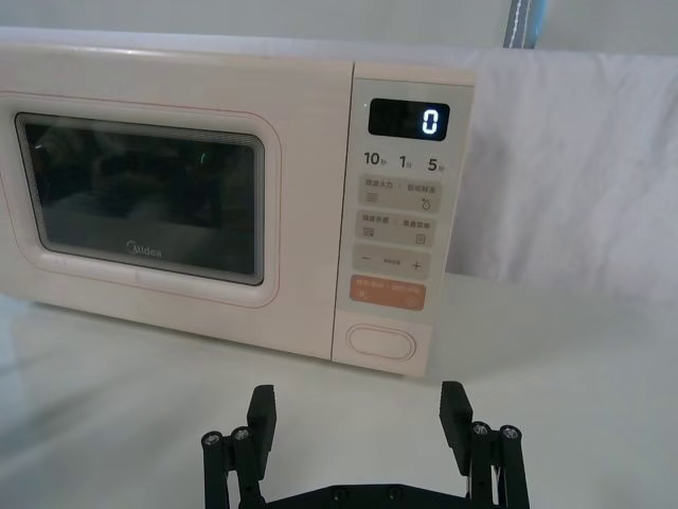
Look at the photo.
For this photo, is the surface at (x=22, y=223) or the surface at (x=325, y=411) closer to the camera?
Answer: surface at (x=325, y=411)
What's the range from the camera to the surface at (x=255, y=295) in centimeters? Leave out the unit.
Answer: 35.9
I want the one farther from the camera, the surface at (x=398, y=221) or the surface at (x=83, y=334).
Answer: surface at (x=83, y=334)
Depth estimate for the surface at (x=451, y=334), please. (Unit: centimeters) Leave out the unit.
Answer: 44.0
What distance is the surface at (x=392, y=362) from the camera at in centimeters? Leave out the unit.
Answer: 35.1
Please estimate how far the surface at (x=392, y=362) lies from the surface at (x=325, y=411). (Unit: centimeters) Leave out the unit.
Answer: 6.9
